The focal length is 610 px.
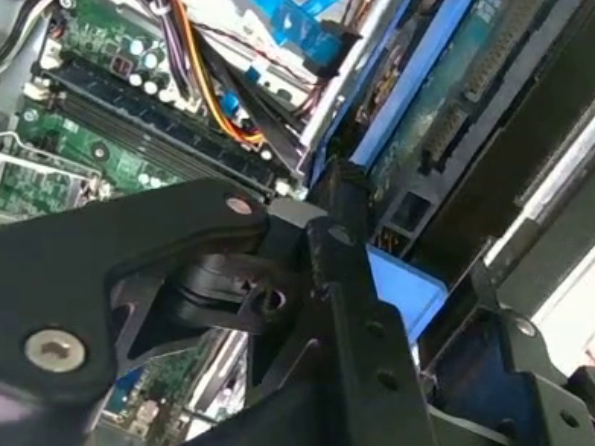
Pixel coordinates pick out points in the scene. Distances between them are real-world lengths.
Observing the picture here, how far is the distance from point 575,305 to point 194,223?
37.5cm

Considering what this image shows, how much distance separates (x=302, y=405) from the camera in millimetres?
79

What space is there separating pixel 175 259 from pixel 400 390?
40 millimetres

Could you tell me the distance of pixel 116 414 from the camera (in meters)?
0.427

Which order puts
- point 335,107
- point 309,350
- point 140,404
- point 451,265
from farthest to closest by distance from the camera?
point 140,404 → point 335,107 → point 451,265 → point 309,350

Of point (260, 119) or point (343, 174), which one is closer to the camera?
point (343, 174)

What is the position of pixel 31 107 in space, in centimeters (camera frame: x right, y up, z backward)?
(-15.5, 6.7, -37.2)

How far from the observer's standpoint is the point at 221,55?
300 millimetres

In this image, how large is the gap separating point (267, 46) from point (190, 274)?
0.693 feet

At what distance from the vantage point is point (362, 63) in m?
0.203

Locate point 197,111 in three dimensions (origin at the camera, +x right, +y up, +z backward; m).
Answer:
(-0.054, 0.061, -0.343)

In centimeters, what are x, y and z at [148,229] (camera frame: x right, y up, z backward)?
(-2.2, -0.1, -9.4)

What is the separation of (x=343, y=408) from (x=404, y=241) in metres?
0.076

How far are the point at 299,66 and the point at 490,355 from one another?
0.210 metres

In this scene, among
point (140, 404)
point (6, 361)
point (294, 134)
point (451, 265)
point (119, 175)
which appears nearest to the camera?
point (6, 361)

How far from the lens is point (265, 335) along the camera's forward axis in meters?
0.109

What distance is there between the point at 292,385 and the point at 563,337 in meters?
0.390

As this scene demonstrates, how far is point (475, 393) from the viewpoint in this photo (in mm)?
112

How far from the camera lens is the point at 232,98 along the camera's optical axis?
0.315 m

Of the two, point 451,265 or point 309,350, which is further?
point 451,265

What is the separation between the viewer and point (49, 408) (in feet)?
0.204

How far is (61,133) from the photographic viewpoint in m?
0.377

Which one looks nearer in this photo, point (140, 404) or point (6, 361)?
point (6, 361)
